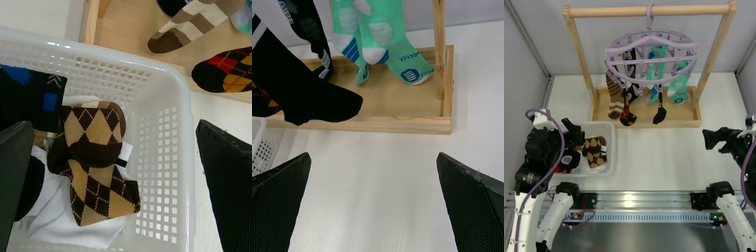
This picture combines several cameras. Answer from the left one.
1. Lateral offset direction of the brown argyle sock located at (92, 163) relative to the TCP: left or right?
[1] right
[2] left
2
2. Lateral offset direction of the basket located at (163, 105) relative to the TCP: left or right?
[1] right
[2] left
1
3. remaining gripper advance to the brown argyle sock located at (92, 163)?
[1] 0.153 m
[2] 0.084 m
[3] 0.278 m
2
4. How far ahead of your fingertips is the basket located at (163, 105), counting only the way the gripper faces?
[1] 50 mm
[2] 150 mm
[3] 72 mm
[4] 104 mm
2
